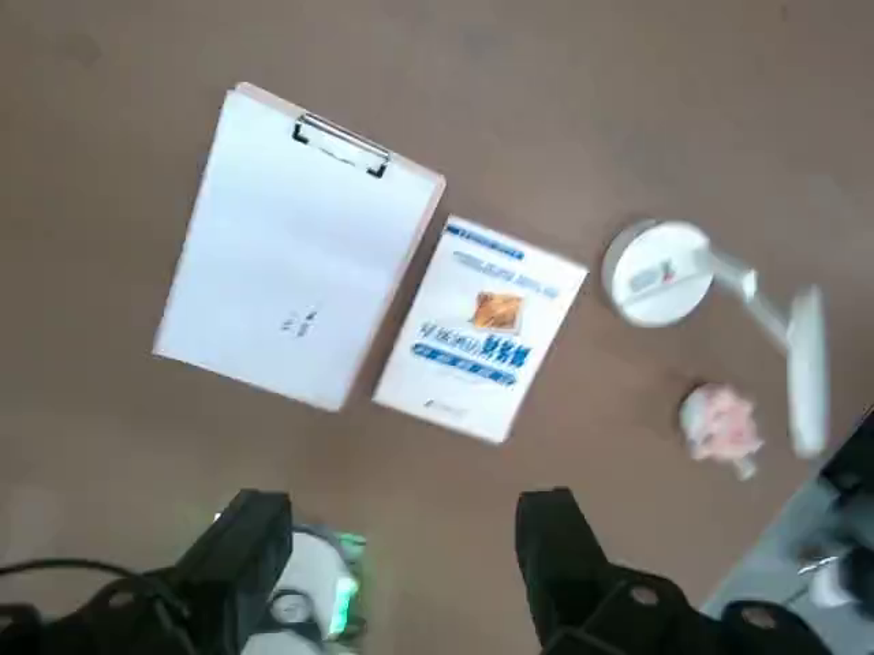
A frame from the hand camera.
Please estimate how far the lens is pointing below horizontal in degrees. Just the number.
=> 67
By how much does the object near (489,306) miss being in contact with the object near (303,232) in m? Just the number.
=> 0.02
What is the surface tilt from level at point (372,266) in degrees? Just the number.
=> 1
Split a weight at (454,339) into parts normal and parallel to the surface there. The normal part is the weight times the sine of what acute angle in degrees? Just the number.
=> 87
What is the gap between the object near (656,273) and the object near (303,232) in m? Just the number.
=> 0.19
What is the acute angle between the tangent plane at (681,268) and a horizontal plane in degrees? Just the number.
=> 4
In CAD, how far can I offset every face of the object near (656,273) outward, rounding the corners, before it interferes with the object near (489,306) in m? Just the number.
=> 0.02
